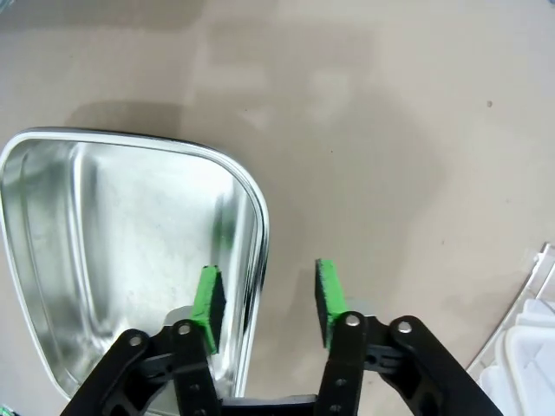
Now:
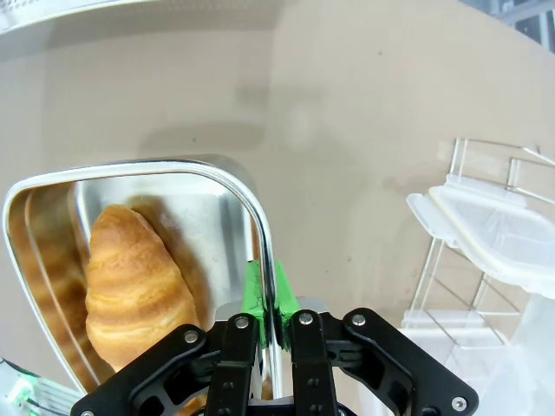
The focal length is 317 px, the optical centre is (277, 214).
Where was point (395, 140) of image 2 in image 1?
[476, 246]
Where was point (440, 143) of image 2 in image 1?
[527, 249]
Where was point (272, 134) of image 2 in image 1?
[290, 224]
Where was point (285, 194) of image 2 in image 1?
[298, 310]
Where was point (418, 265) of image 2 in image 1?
hidden
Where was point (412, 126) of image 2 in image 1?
[503, 225]
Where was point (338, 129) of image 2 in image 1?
[401, 225]
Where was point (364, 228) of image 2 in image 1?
hidden
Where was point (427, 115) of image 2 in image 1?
[525, 211]
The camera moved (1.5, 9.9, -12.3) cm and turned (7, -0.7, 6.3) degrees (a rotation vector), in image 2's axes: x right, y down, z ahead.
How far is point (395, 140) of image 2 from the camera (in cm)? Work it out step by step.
Match in image 1: (476, 246)
Lens distortion: too large to triangulate
Estimated depth ≈ 29.1 cm
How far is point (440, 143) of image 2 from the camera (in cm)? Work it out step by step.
Match in image 1: (527, 249)
Lens distortion: too large to triangulate
Estimated depth ≈ 29.1 cm
